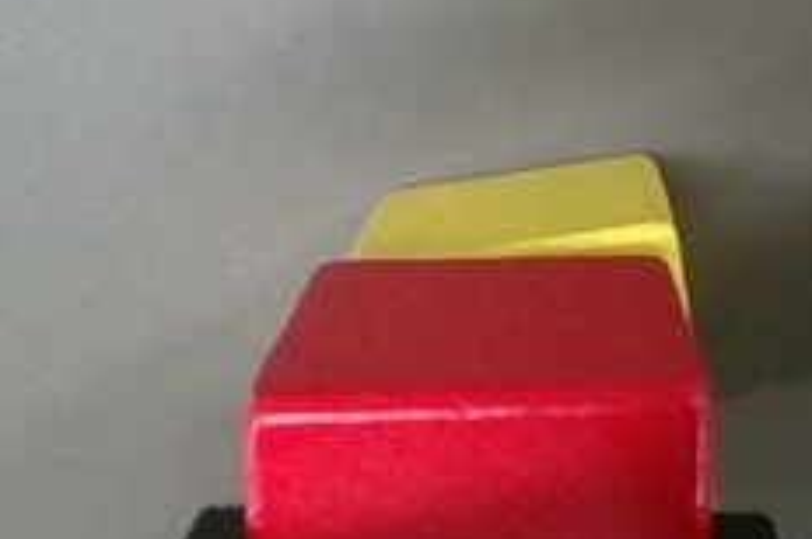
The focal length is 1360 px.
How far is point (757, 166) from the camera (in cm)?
24.7
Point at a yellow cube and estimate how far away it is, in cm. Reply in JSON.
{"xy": [607, 204], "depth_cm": 22.0}
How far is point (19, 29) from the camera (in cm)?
24.0
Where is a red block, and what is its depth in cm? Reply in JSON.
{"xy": [474, 432], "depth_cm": 13.9}
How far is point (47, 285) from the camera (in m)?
0.247
